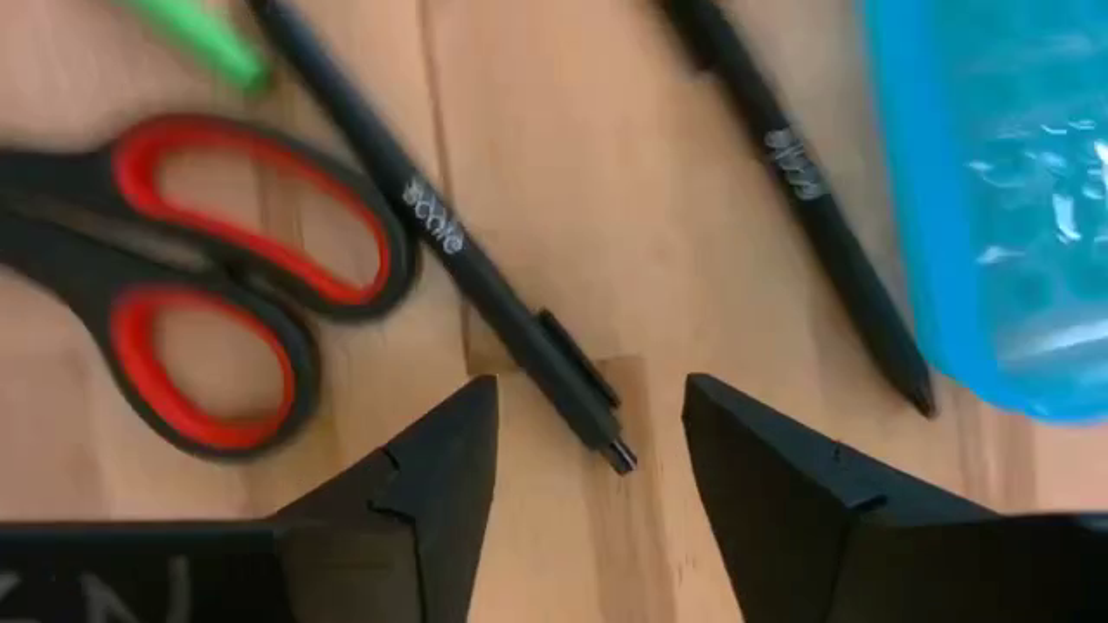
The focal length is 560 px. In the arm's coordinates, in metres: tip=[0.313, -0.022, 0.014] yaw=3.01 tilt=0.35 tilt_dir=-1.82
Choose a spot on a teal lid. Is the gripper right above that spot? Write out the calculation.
Teal lid: pixel (1003, 191)
Where the gripper would land: (596, 394)
Gap right in the image ≈ 0.100 m
Gap up in the image ≈ 0.049 m
Image right, in the arm's axes = (cos(yaw), sin(yaw)) = (cos(3.01), sin(3.01)) = (-0.991, 0.131)
Image up, in the arm's axes = (-sin(yaw), cos(yaw)) = (-0.131, -0.991)
Move = gap right · image right + gap up · image up = 0.100 · (-0.991, 0.131) + 0.049 · (-0.131, -0.991) = (-0.106, -0.035) m
Target = tip + move = (0.313, -0.022) + (-0.106, -0.035) = (0.207, -0.057) m
Length of the move = √((-0.106)² + (-0.035)²) = 0.112 m
Lined up (within 0.02 m)? 0.112 ≥ 0.02, so no
